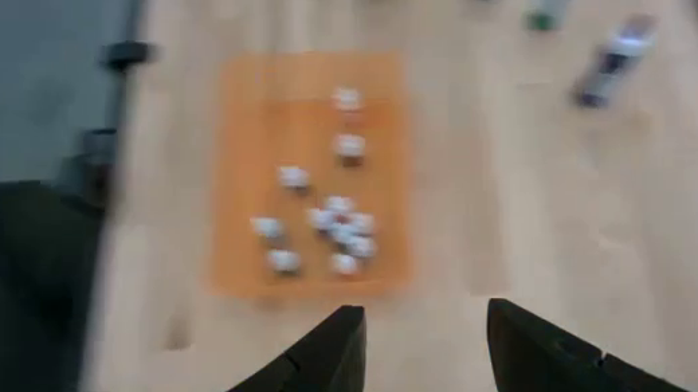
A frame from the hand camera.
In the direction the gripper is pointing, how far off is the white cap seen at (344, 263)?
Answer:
It's 11.8 inches.
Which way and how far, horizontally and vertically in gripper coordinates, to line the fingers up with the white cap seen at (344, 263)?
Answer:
Go 2.1 inches to the left and 4.6 inches down.
